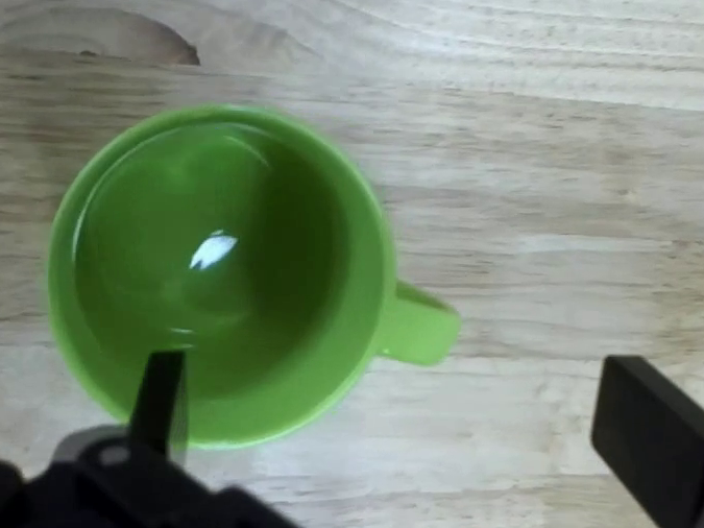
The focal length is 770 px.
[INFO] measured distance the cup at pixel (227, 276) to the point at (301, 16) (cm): 9.4
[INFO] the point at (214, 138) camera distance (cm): 25.7
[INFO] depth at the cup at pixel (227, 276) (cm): 26.9
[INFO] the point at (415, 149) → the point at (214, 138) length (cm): 7.7
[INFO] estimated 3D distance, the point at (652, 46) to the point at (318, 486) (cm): 21.2
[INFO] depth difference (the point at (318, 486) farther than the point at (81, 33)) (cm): 5.6
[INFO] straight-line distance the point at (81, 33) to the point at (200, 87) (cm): 4.3
